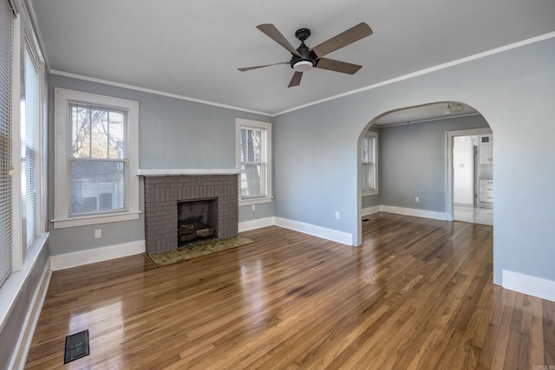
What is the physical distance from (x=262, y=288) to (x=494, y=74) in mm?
3358

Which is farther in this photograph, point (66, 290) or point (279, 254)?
point (279, 254)

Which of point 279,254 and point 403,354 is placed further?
point 279,254

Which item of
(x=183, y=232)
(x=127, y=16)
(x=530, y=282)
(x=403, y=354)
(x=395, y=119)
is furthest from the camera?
(x=395, y=119)

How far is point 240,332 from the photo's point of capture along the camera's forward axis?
1948 mm

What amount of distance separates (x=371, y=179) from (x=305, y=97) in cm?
369

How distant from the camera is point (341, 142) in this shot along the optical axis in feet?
13.8

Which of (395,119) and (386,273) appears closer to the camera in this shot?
(386,273)

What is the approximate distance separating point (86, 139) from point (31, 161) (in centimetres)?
112

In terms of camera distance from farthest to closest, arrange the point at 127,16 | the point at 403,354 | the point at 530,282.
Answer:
the point at 530,282 → the point at 127,16 → the point at 403,354

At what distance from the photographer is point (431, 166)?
614 centimetres

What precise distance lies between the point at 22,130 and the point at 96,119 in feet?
6.18

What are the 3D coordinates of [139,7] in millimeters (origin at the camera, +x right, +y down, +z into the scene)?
(-1072, -1378, 1937)

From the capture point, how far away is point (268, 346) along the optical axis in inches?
70.6

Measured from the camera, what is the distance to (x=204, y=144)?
4484 mm

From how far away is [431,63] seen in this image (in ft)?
9.71

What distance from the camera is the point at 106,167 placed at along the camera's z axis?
358cm

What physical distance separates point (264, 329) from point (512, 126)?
311 centimetres

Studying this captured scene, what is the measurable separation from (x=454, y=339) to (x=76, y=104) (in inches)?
189

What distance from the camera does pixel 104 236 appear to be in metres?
3.51

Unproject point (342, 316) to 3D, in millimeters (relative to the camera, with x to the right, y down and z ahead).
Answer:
(563, 1134, 2150)

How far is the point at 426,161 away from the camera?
6.24m

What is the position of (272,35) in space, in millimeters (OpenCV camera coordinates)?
(-35, -1087, 1811)
